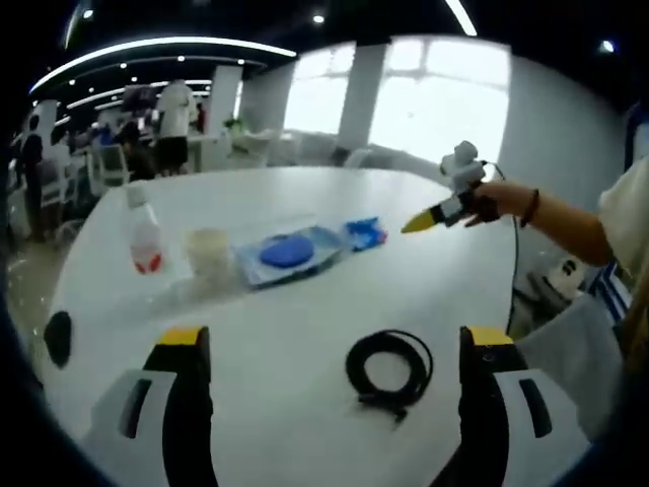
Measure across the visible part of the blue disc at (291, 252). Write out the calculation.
Physical size ≈ 10.0 cm
Edges: (261, 252), (313, 252)
Size in pixels = 313 - 261 = 52 px
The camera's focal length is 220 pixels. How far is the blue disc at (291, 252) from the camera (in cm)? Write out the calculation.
Depth = focal length × physical size / size in pixels = 220 × 10.0 / 52 = 42.3 cm
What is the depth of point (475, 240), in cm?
69.0
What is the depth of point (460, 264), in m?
0.506
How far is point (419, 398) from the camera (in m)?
0.187
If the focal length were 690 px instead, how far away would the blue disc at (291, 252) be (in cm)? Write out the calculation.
Depth = focal length × physical size / size in pixels = 690 × 10.0 / 52 = 132.7 cm
